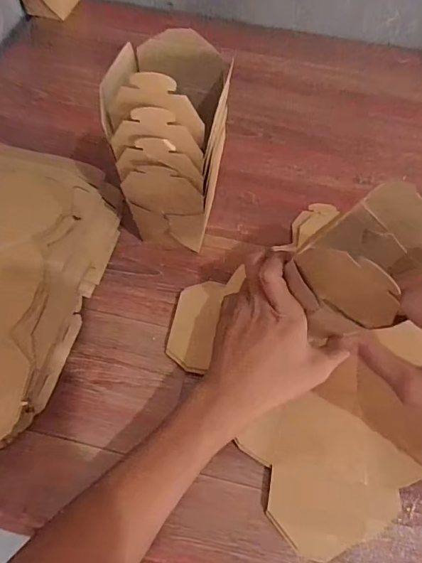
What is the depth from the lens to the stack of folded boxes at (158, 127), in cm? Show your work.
Edges: (175, 27), (152, 242)
Actual size across the view ≈ 20.5 cm
Apparent size = √((175 - 152)² + (242 - 27)²) = 216 px
Focal length ≈ 430 px
Distance from the camera = focal length · actual size / apparent size = 430 · 20.5 / 216 = 40.8 cm
